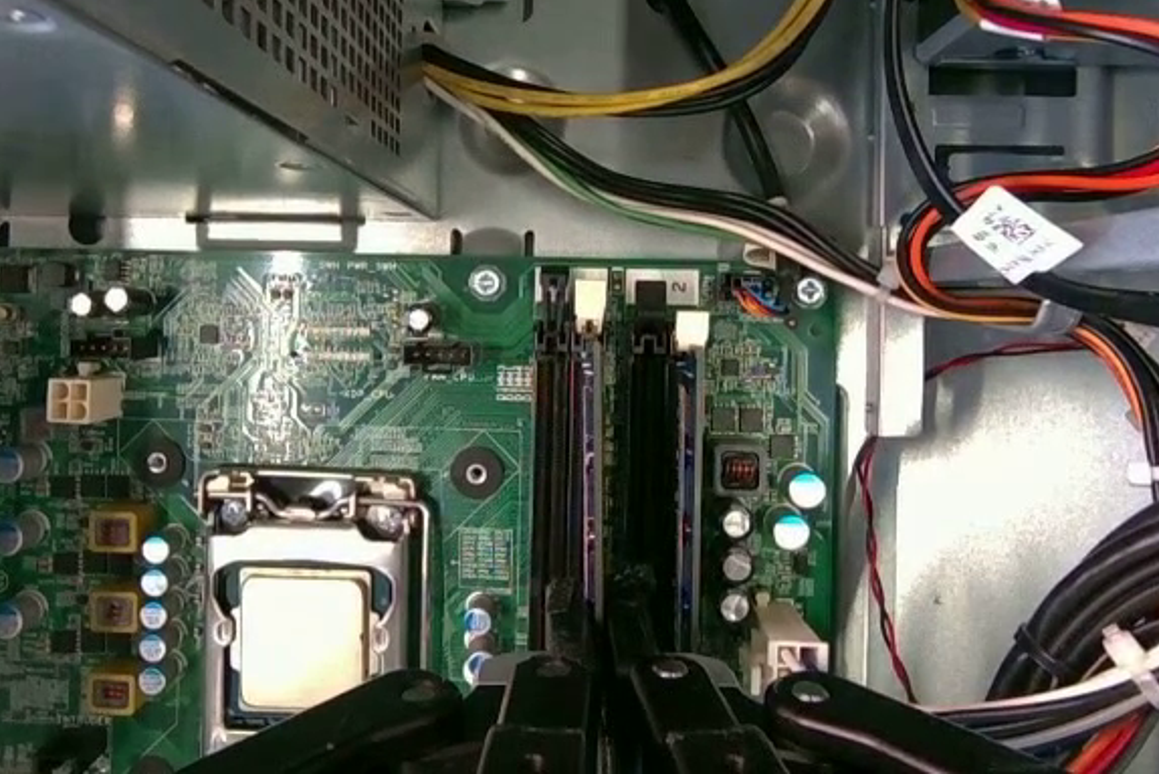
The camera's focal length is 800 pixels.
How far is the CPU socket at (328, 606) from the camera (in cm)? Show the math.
Physical size ≈ 5.0 cm
Edge pixels: (205, 609), (427, 604)
Size in the image = √((427 − 205)² + (609 − 604)²) = 222 px
Depth = focal length × physical size ÷ size in the image = 800 × 5.0 ÷ 222 = 18.0 cm
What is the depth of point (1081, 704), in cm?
12.3
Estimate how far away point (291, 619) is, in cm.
17.8
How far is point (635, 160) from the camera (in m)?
0.188
